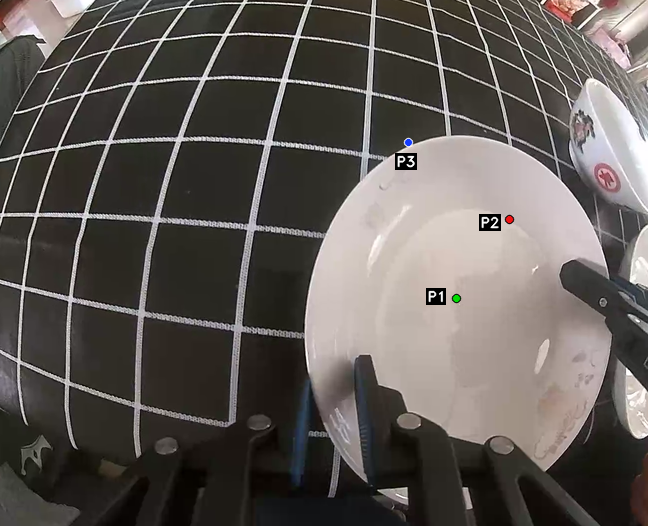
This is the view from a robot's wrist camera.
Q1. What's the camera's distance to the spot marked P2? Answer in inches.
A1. 5.6 inches

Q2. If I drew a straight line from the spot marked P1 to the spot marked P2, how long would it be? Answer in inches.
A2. 2.2 inches

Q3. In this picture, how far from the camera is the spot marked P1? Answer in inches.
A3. 5.4 inches

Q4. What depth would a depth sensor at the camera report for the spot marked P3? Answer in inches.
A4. 6.2 inches

